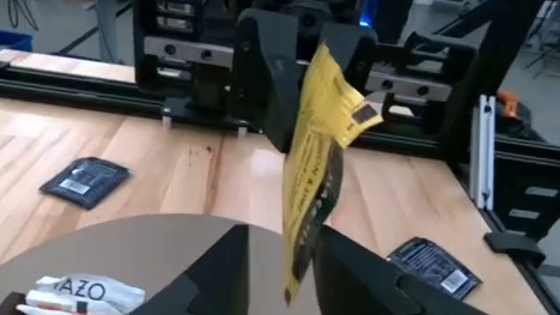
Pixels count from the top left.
How much more depth does the spot at pixel x=269, y=244 have than the spot at pixel x=17, y=284? Use centimetres. Roughly is fine. Tell me briefly.
=> The spot at pixel x=269, y=244 is 9 cm farther back.
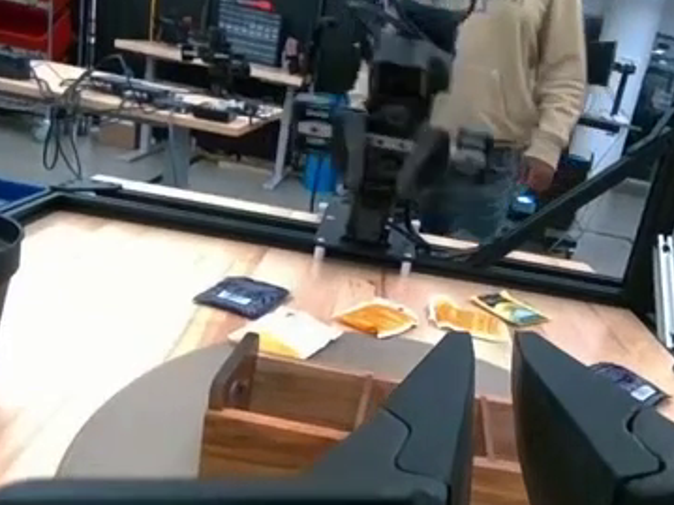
How much more depth does the spot at pixel x=483, y=306 have than the spot at pixel x=509, y=487? Use centimetres. Roughly is fine. Tell me briefly.
=> The spot at pixel x=483, y=306 is 35 cm farther back.
